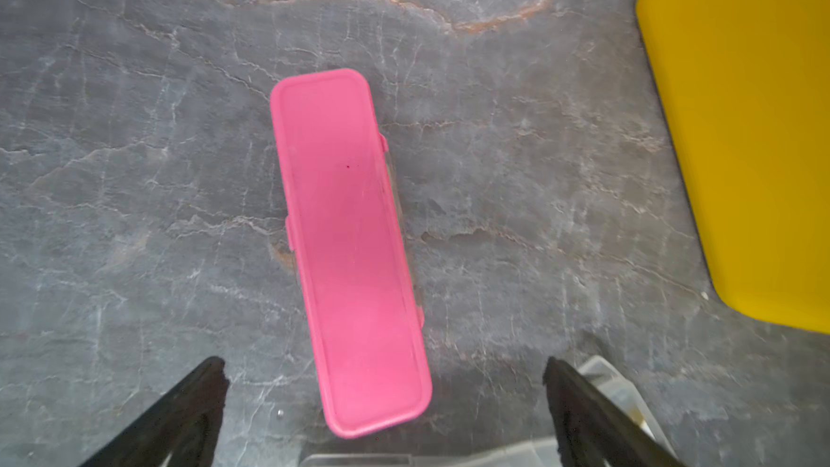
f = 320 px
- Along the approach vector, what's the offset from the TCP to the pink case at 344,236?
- 5.6 centimeters
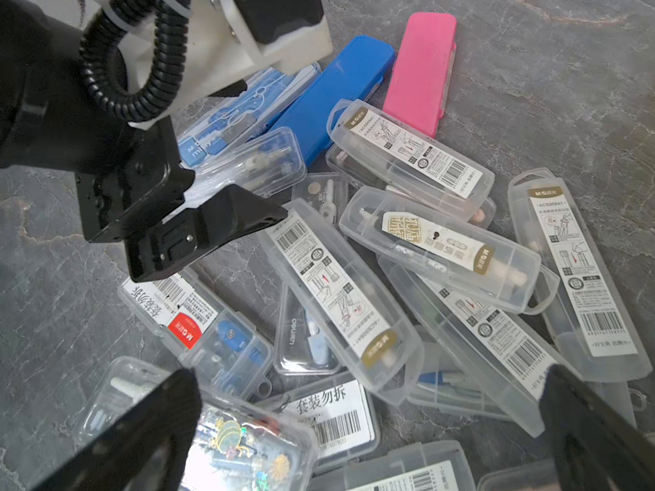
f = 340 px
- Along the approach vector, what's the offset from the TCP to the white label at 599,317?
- 8.4 centimeters
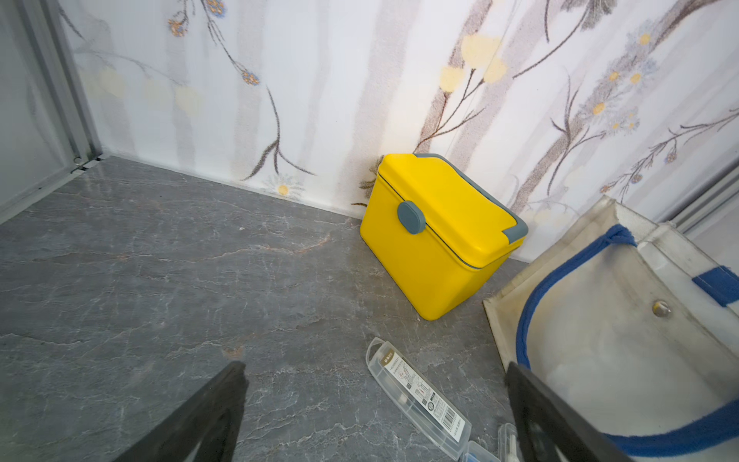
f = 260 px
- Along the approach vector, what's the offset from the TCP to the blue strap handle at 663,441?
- 4.0 centimeters
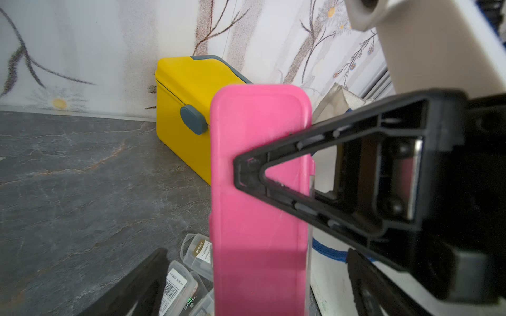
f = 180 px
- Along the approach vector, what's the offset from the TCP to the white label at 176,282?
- 6.0 centimeters
